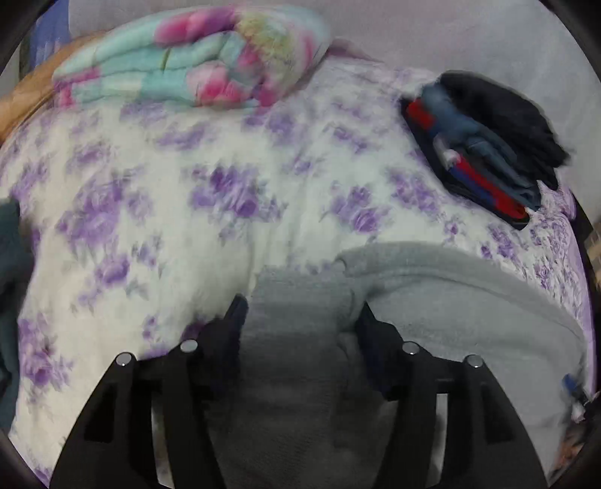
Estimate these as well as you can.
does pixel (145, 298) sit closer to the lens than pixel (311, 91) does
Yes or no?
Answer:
yes
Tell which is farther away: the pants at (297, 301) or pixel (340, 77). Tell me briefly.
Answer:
pixel (340, 77)
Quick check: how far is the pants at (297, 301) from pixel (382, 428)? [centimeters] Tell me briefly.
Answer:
roughly 7.6 cm
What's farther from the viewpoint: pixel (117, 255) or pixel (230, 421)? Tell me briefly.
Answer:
Pixel (117, 255) sits farther back.
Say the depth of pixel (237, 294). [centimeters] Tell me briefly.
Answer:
It's 10.2 cm away.
